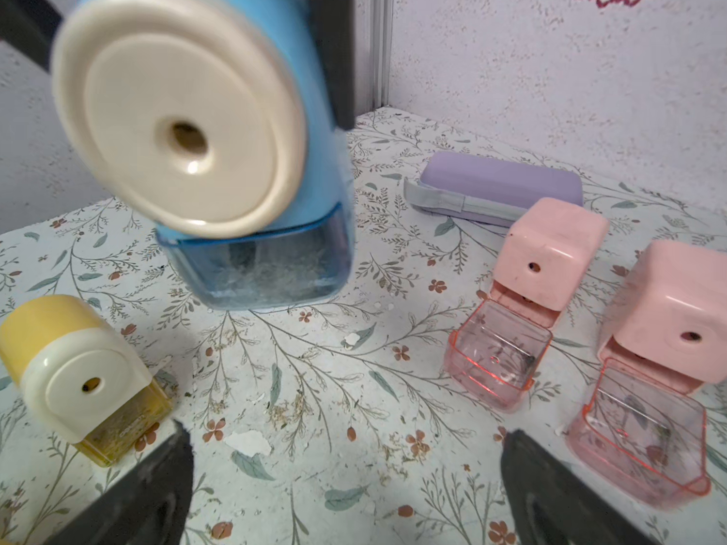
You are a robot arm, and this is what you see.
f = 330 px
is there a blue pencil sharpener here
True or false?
True.

